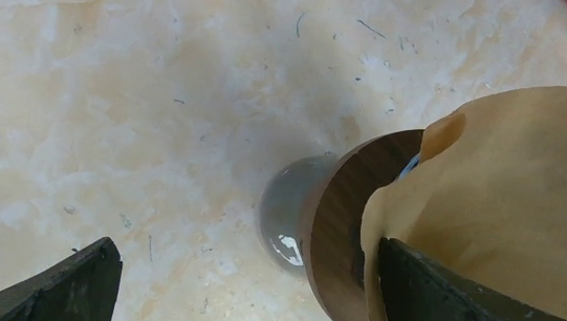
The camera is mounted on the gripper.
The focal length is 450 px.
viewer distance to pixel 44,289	4 inches.
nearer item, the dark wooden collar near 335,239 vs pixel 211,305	The dark wooden collar near 335,239.
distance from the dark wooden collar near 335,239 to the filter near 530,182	3 inches.
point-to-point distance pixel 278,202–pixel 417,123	5 inches.
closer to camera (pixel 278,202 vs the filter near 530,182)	The filter near 530,182.
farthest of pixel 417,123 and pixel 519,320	Pixel 417,123.
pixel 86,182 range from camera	12 inches.
